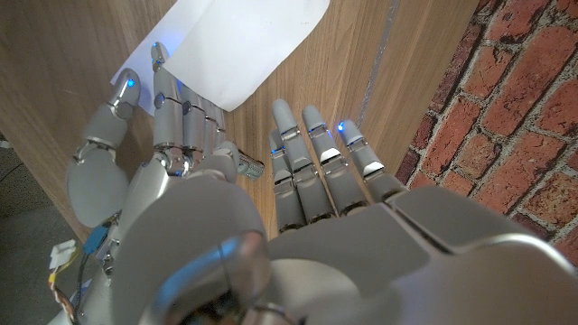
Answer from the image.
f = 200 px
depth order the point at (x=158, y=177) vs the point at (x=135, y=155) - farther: the point at (x=135, y=155)
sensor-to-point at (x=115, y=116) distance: 15.9 cm
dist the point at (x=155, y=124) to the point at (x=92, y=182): 6.2 cm
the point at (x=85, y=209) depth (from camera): 15.7 cm
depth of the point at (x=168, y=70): 17.8 cm
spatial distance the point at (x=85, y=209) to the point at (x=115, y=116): 7.1 cm
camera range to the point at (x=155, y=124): 17.1 cm
